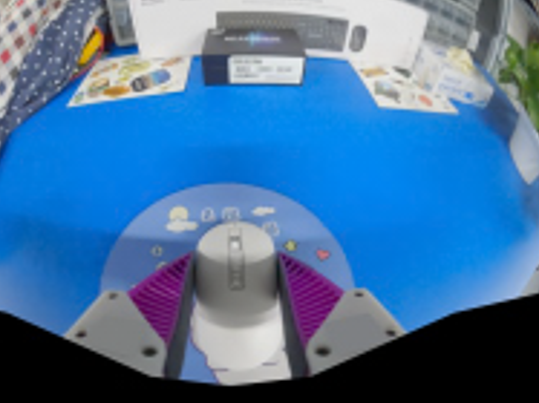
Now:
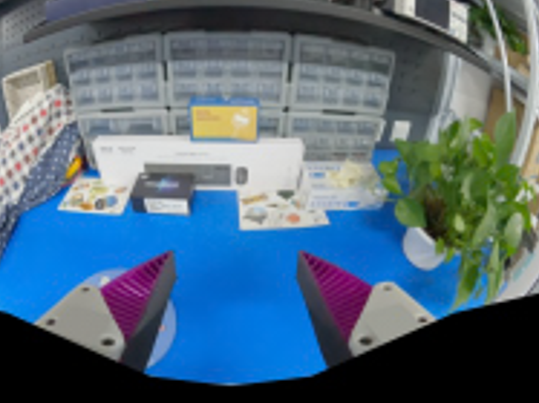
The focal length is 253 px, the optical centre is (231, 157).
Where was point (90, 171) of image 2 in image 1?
[117, 50]
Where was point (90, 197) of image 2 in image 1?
[122, 78]
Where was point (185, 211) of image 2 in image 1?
[297, 77]
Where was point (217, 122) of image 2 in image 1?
out of view
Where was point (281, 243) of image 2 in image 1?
[431, 129]
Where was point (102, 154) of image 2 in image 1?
[144, 7]
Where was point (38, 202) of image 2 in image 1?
[37, 106]
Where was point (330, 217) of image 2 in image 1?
[455, 106]
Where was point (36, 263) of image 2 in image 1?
[32, 206]
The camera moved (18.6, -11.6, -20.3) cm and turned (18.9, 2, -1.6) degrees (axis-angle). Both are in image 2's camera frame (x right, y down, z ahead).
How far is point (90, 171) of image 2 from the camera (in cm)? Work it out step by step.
Same point in image 1: (117, 50)
Lens distortion: too large to triangulate
Depth ~ 70.7 cm
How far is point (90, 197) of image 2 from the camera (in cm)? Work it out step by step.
Same point in image 1: (122, 78)
Lens distortion: too large to triangulate
Depth ~ 60.3 cm
